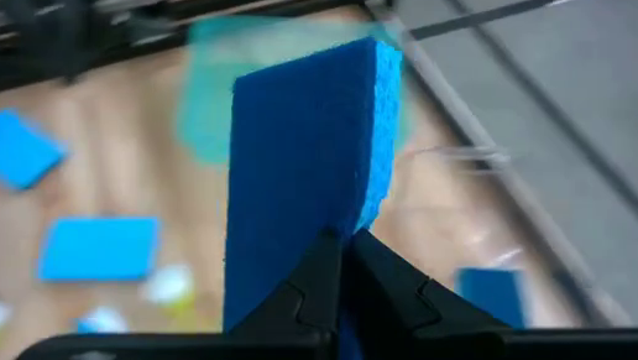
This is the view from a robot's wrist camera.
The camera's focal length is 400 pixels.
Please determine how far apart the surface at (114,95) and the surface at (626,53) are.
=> Roughly 235.5 centimetres
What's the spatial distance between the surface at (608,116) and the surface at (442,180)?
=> Roughly 172.1 centimetres
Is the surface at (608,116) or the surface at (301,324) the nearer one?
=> The surface at (301,324)
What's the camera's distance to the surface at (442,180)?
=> Roughly 49.4 centimetres
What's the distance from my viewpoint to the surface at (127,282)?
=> Roughly 40.3 centimetres
